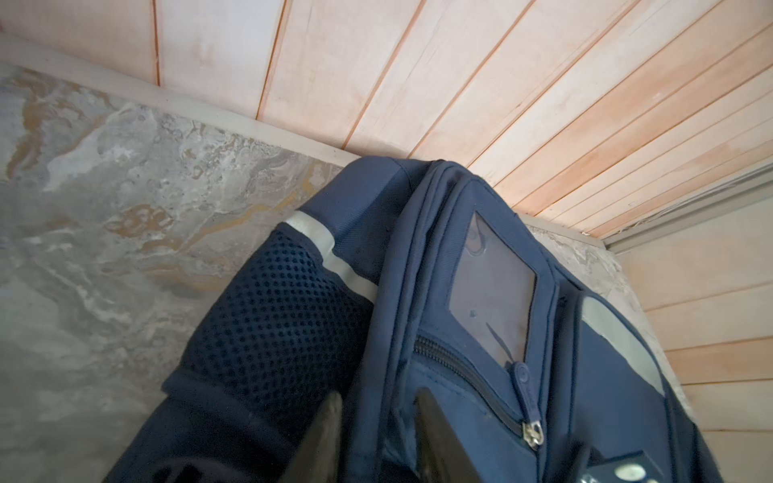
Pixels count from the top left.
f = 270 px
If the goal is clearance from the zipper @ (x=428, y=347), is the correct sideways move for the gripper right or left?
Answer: left
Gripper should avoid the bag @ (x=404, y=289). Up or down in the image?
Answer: down
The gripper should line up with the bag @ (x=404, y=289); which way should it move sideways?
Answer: right
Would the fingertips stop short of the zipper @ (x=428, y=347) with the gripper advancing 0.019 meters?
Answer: yes
